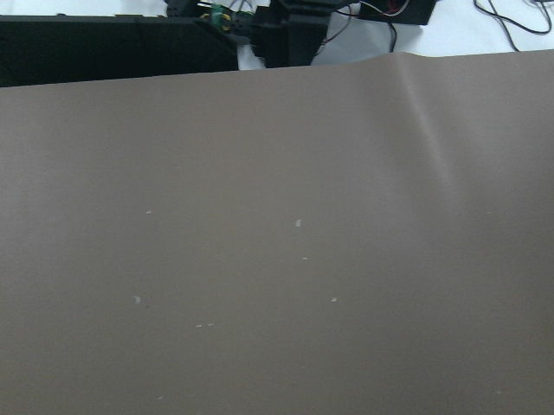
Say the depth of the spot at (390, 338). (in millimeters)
roughly 345mm
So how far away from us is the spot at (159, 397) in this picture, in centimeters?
roughly 32.2cm
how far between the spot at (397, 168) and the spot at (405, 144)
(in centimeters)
roughly 3.2cm
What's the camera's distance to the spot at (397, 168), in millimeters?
roughly 421mm
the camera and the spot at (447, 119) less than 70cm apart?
yes
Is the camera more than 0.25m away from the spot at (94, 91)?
yes
